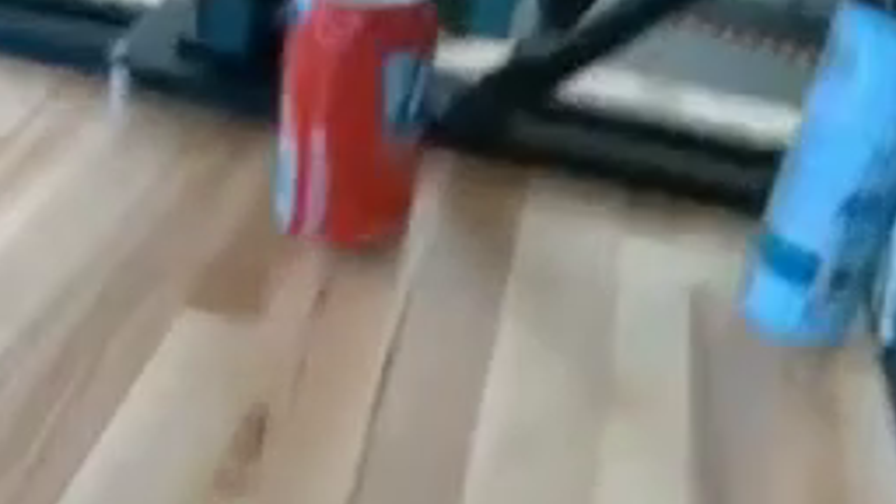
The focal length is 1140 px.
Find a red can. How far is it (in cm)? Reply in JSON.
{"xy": [365, 29], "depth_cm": 47.4}
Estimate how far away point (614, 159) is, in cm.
65.4
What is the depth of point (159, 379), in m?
0.445
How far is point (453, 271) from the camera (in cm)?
54.9
